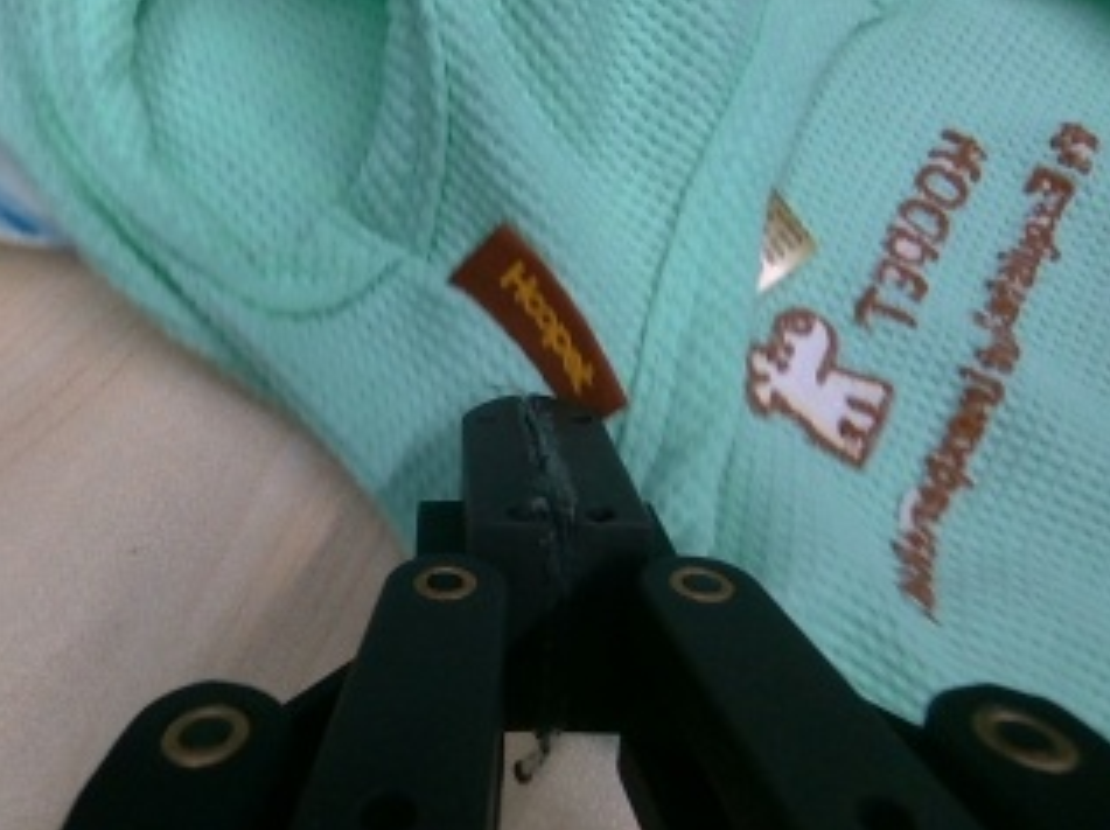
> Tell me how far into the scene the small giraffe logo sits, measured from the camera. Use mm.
102 mm
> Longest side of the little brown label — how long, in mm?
28 mm
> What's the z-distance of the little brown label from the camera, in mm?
97 mm
